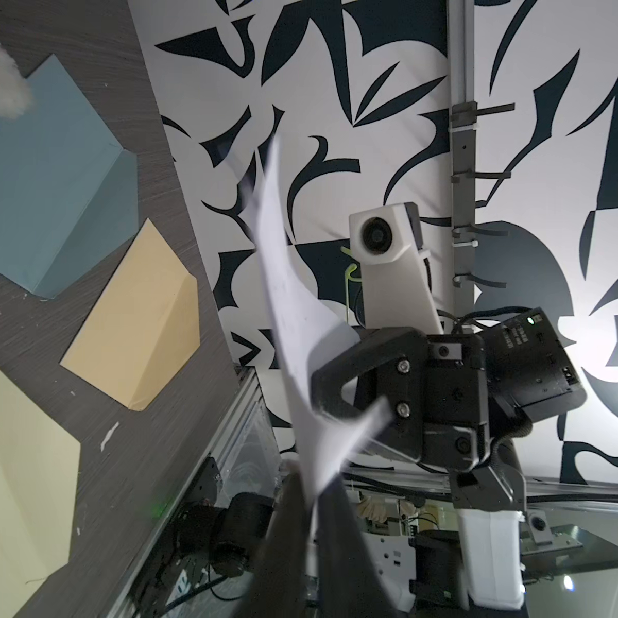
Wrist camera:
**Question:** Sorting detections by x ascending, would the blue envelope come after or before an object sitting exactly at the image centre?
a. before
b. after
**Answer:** a.

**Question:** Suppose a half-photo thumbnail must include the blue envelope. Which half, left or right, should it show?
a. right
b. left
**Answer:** b.

